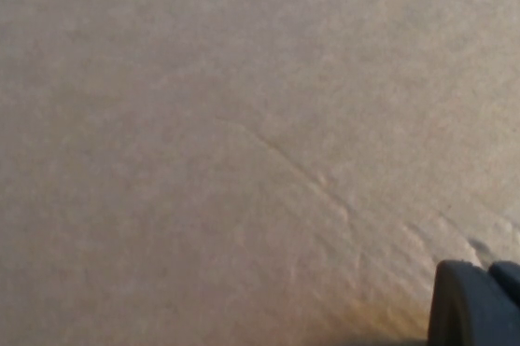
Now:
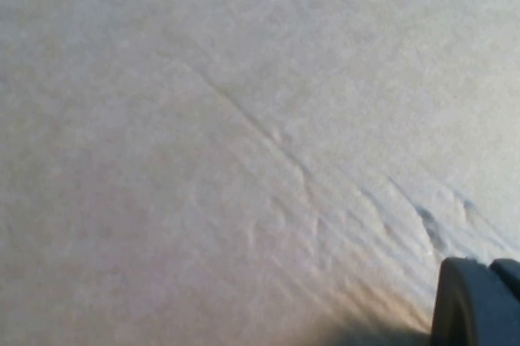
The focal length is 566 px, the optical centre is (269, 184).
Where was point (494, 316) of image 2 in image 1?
on the gripper
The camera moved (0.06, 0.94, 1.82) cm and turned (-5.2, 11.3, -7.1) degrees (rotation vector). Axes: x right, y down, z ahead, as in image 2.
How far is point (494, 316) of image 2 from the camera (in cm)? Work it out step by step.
In image 1: it moves with the camera, so can't triangulate
Depth ≈ 9.0 cm
